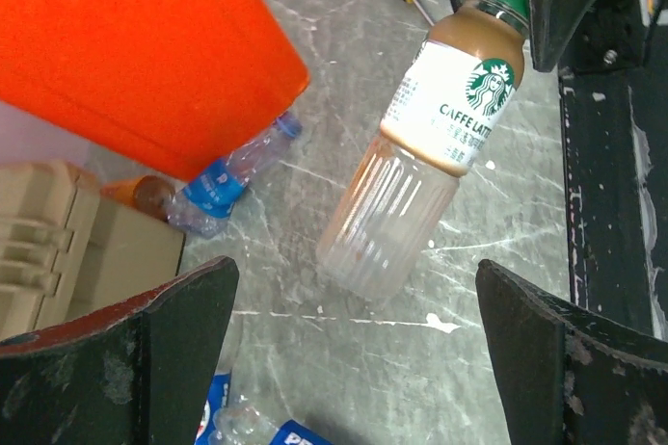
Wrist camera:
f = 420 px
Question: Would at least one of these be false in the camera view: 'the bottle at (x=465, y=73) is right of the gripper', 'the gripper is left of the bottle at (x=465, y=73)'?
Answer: no

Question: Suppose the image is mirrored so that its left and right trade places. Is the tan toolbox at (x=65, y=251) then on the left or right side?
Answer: right

